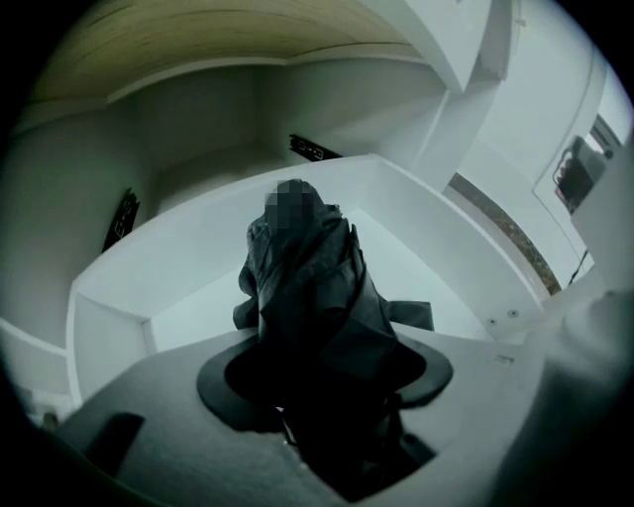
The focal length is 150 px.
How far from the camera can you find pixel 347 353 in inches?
2.69

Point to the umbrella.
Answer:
(302, 278)

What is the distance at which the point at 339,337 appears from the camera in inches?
2.74

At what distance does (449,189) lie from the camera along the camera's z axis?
744mm

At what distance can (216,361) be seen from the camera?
0.181 ft

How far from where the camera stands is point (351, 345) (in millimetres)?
69

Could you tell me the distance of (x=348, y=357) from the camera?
6.8 cm
